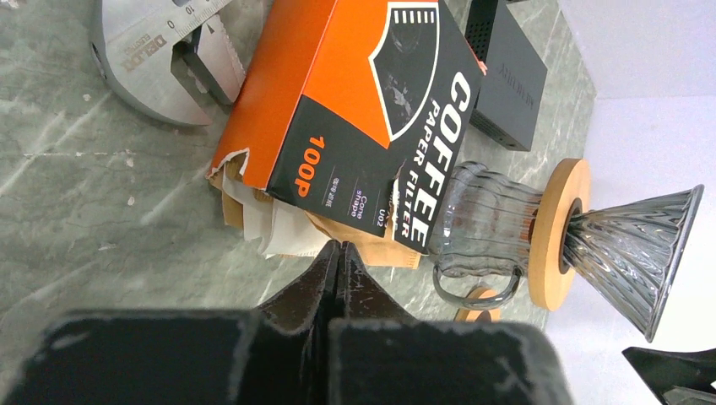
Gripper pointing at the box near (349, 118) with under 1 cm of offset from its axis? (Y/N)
N
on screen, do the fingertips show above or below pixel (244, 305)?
Above.
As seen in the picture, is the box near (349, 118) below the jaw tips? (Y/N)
N.
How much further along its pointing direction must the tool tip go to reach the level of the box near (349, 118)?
Roughly 4.7 cm.
